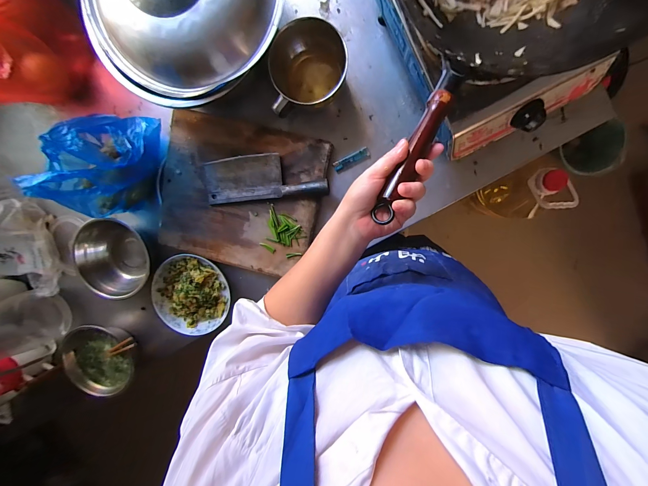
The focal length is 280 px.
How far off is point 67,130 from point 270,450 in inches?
21.97

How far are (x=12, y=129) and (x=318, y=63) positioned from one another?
2.430 ft

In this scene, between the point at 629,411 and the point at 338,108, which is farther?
the point at 338,108

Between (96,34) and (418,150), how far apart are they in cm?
58.8

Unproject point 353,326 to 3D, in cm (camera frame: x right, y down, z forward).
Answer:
(2.6, 7.3, 24.4)

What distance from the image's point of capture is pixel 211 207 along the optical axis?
24.58 inches

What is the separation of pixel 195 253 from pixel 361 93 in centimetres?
51.0

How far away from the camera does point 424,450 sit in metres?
0.182

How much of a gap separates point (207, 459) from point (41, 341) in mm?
856

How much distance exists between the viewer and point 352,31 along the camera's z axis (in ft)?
1.842

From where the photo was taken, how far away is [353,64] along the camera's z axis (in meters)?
0.570

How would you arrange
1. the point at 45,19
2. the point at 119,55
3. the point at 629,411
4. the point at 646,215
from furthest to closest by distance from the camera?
the point at 646,215 → the point at 45,19 → the point at 119,55 → the point at 629,411

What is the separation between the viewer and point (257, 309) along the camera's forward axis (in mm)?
375

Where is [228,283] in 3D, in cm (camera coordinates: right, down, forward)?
(-22.6, 9.6, 66.1)

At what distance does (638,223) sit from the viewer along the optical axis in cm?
125.0

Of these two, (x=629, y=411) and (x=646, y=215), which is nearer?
(x=629, y=411)

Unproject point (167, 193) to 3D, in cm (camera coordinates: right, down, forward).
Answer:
(-35.9, -11.3, 63.9)

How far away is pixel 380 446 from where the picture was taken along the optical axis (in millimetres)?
179

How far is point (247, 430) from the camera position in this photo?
229mm

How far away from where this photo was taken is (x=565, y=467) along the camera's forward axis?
156 mm

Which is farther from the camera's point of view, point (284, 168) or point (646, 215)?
point (646, 215)

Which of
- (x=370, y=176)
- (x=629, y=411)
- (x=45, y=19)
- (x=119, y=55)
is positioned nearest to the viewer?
(x=629, y=411)

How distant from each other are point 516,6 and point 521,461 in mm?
560
